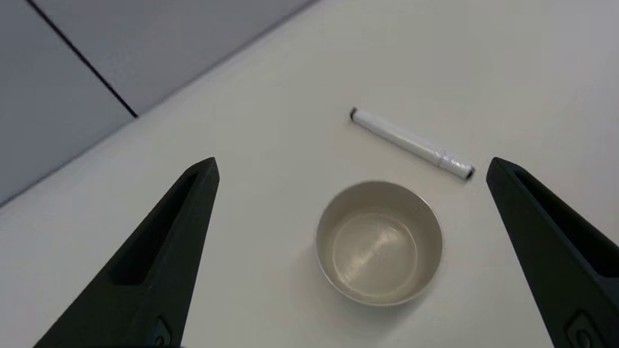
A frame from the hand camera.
Q: distance between point (340, 31) and the bowl at pixel (379, 244), in cm?
A: Around 30 centimeters
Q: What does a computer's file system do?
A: It organizes how data is stored on a drive so that files can be named, found and read again.
Q: Roughly how far is the marker at pixel (412, 143) from the point at pixel (527, 63) in the actual scene, in cm?
A: Around 19 centimeters
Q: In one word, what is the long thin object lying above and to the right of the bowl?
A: Marker
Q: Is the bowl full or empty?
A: Empty and upright
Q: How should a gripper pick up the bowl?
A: Lower one finger inside the rim and one outside, then pinch the wall gently and lift it straight up.
